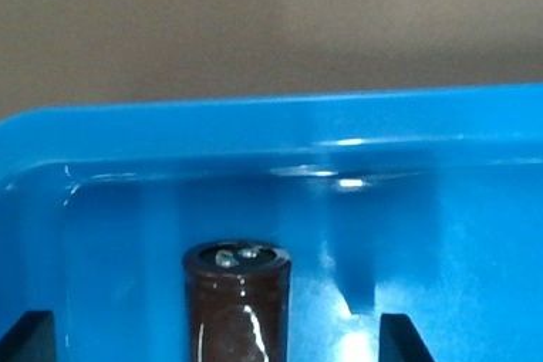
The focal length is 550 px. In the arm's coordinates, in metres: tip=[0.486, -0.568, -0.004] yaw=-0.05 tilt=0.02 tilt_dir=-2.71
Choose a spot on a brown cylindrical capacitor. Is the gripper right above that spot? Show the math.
Brown cylindrical capacitor: pixel (236, 291)
Going straight down, the gripper lands at: (217, 343)
Error right in the picture ≈ 0.007 m
Error up in the picture ≈ 0.024 m
Picture right, in the arm's axes = (cos(yaw), sin(yaw)) = (cos(-0.05), sin(-0.05)) = (0.999, -0.050)
Picture up, in the arm's axes = (-sin(yaw), cos(yaw)) = (0.050, 0.999)
Move = error right · picture right + error up · picture up = 0.007 · (0.999, -0.050) + 0.024 · (0.050, 0.999) = (0.008, 0.024) m
Target = tip + move = (0.486, -0.568) + (0.008, 0.024) = (0.494, -0.544) m
Length of the move = √(0.008² + 0.024²) = 0.025 m
Lined up (within 0.02 m)? 0.025 ≥ 0.02, so no
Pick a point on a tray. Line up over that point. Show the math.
Tray: pixel (520, 217)
Going straight down, the gripper lands at: (217, 343)
Error right in the picture ≈ 0.090 m
Error up in the picture ≈ 0.037 m
Picture right, in the arm's axes = (cos(yaw), sin(yaw)) = (cos(-0.05), sin(-0.05)) = (0.999, -0.050)
Picture up, in the arm's axes = (-sin(yaw), cos(yaw)) = (0.050, 0.999)
Move = error right · picture right + error up · picture up = 0.090 · (0.999, -0.050) + 0.037 · (0.050, 0.999) = (0.092, 0.032) m
Target = tip + move = (0.486, -0.568) + (0.092, 0.032) = (0.578, -0.536) m
Length of the move = √(0.092² + 0.032²) = 0.097 m
Lined up to begin with (within 0.02 m)? 0.097 ≥ 0.02, so no
